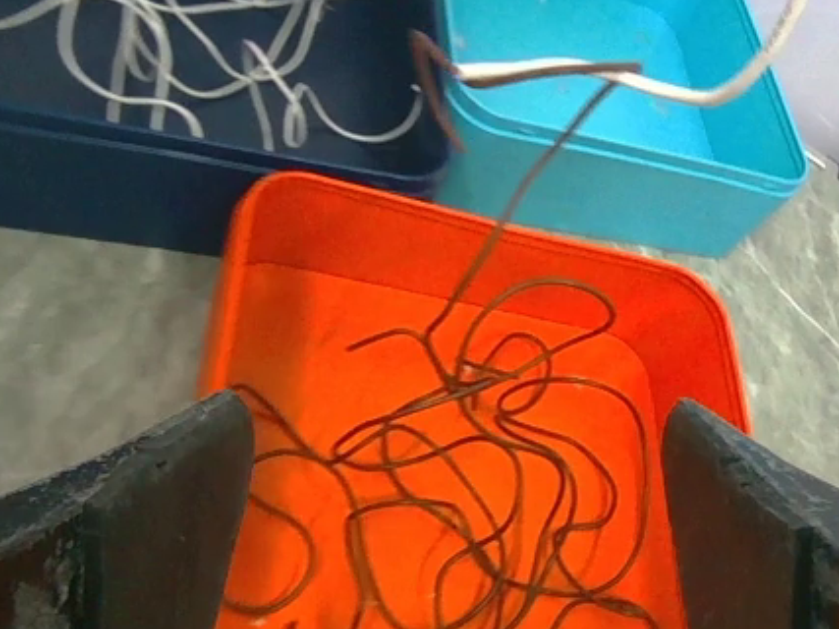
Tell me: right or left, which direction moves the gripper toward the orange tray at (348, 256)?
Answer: left
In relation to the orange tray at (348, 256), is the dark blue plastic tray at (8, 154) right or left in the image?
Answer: left
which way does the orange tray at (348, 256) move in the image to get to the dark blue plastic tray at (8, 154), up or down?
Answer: up
